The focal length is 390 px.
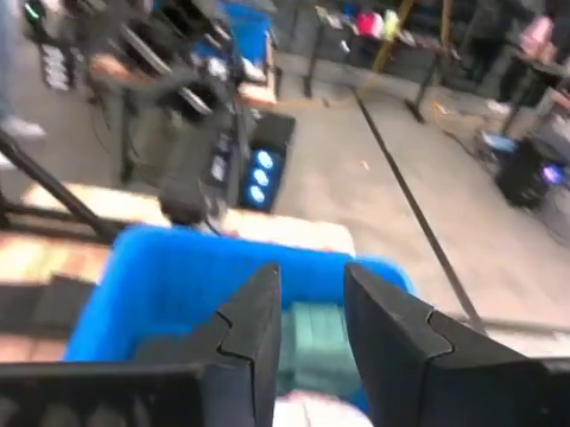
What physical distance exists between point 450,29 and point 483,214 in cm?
251.4

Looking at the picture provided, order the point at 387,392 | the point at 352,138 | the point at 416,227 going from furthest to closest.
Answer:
the point at 352,138 → the point at 416,227 → the point at 387,392

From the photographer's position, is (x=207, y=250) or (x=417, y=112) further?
(x=417, y=112)

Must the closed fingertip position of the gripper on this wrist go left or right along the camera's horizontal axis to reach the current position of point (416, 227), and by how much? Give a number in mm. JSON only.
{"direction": "right", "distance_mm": 889}

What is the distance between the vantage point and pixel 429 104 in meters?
4.771

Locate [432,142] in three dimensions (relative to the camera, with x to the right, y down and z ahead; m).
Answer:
(1.533, -0.732, 4.000)

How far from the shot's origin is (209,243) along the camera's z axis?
579 mm

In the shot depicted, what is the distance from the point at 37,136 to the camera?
2224mm

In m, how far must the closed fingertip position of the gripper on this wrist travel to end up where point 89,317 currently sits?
0.410

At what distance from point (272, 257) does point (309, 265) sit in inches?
2.34

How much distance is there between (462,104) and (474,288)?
3.328 metres

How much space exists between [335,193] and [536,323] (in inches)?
56.33

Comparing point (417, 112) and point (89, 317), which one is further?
point (417, 112)

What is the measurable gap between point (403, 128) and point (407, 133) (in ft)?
0.419

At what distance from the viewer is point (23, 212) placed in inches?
30.83

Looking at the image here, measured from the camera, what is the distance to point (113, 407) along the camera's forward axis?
3.6cm

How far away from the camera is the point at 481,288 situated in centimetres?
226.8

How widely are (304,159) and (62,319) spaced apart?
264.3 centimetres

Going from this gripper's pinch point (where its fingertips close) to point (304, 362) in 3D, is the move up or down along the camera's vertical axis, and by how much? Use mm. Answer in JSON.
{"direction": "down", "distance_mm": 202}

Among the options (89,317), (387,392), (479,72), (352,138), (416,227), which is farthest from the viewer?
(479,72)

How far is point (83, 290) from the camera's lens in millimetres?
619

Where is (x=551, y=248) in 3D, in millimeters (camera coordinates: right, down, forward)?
(1955, 257, 2816)

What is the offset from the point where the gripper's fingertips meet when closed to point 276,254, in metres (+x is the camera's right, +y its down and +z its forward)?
(-0.024, 0.045, 0.487)

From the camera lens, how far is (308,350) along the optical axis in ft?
1.836

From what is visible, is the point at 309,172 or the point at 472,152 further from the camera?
the point at 472,152

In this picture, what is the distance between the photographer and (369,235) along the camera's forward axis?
2.463 m

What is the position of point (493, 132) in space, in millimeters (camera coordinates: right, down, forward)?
(2265, -883, 4178)
